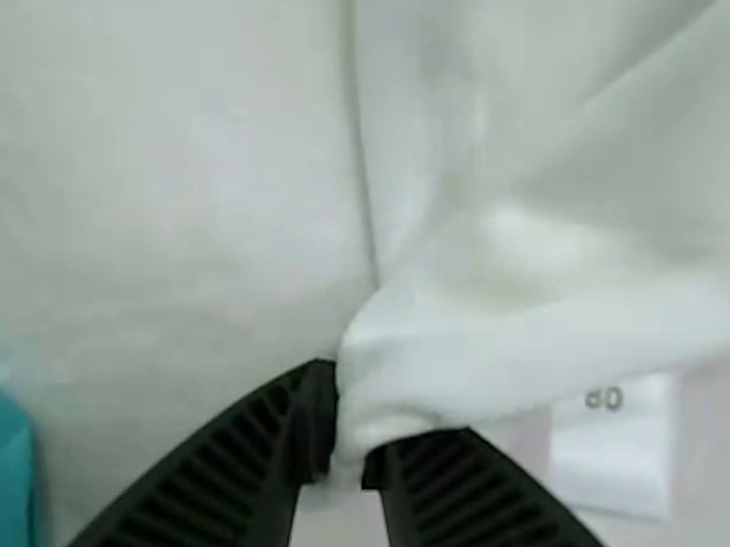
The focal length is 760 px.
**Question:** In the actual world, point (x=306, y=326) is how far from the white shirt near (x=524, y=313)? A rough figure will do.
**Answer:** About 3 cm, straight-line.

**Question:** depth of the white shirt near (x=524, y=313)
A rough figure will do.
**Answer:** Close to 12 cm.

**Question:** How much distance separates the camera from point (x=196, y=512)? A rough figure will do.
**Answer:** The depth is 9 cm.

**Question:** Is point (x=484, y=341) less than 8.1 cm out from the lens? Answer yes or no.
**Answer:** no

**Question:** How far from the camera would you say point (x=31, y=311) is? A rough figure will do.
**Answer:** Roughly 13 cm from the viewpoint.

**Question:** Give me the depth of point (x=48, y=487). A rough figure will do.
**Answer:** 13 cm, roughly.

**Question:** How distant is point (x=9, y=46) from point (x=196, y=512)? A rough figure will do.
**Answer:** About 7 cm apart.

